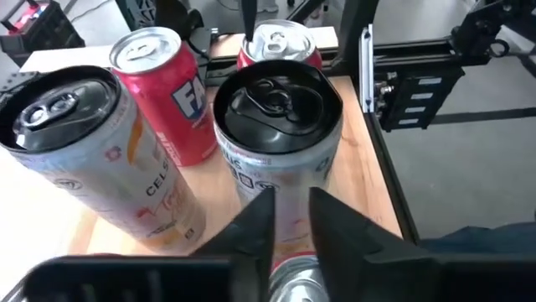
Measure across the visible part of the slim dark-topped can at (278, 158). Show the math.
Actual size ≈ 4.9 cm
Opposite edges: (234, 176), (340, 134)
Size in pixels = √((340 − 234)² + (176 − 134)²) = 114 px
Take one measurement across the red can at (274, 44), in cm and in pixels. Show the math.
Actual size ≈ 5.2 cm
Opposite edges: (242, 44), (315, 44)
Size in pixels = 315 − 242 = 73 px
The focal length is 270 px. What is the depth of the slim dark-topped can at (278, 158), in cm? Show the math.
Distance from the camera = focal length × actual size / size in pixels = 270 × 4.9 / 114 = 11.6 cm
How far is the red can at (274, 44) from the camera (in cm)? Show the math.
Distance from the camera = focal length × actual size / size in pixels = 270 × 5.2 / 73 = 19.2 cm
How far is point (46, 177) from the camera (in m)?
0.12
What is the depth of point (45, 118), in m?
0.12
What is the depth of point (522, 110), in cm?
153.7
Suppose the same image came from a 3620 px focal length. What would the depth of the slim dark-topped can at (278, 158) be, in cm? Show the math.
Distance from the camera = focal length × actual size / size in pixels = 3620 × 4.9 / 114 = 155.6 cm
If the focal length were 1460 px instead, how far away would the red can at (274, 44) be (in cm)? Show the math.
Distance from the camera = focal length × actual size / size in pixels = 1460 × 5.2 / 73 = 104.0 cm
